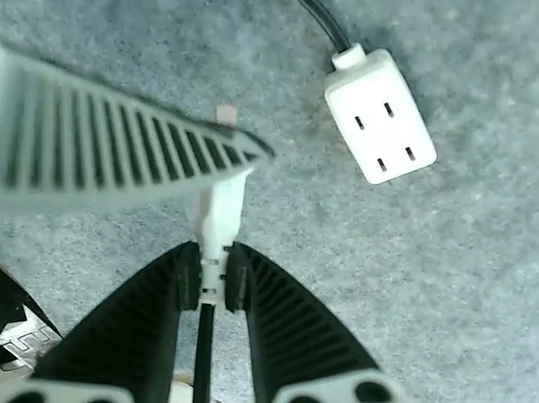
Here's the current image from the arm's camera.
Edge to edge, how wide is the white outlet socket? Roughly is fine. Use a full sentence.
From the image, the width of the white outlet socket is estimated at 29 millimeters.
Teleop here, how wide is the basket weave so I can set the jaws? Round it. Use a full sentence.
I can't tell, because I don't see any basket weave.
